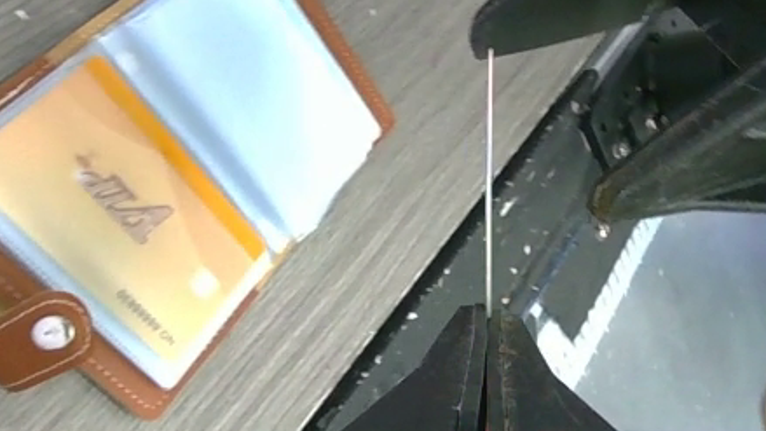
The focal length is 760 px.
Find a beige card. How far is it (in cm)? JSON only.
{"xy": [81, 168], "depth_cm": 22.3}
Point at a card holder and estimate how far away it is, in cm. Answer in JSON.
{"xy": [210, 81], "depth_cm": 25.8}
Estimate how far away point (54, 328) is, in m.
0.20
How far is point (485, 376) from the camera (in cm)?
10.1
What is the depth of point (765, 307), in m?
0.72
